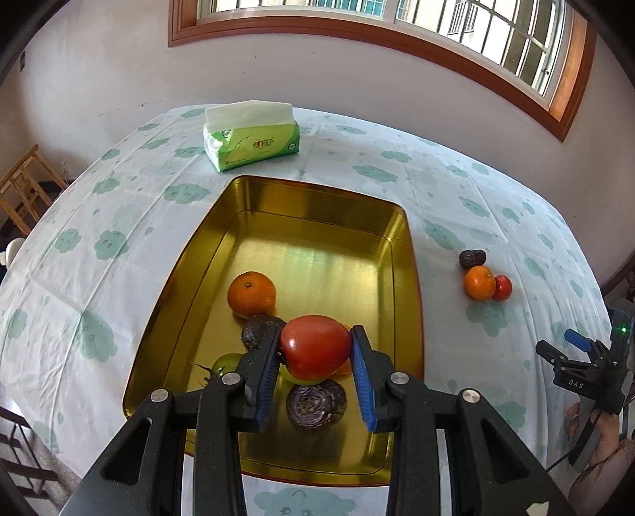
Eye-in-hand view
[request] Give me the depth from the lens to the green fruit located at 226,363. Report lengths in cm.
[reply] 13.8 cm
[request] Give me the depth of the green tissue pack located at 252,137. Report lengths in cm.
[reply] 29.7 cm
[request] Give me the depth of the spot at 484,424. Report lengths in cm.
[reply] 5.0 cm
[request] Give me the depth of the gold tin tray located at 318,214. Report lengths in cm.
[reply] 25.7 cm
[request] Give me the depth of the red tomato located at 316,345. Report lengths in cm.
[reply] 10.3 cm
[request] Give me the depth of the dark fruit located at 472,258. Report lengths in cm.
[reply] 23.8 cm
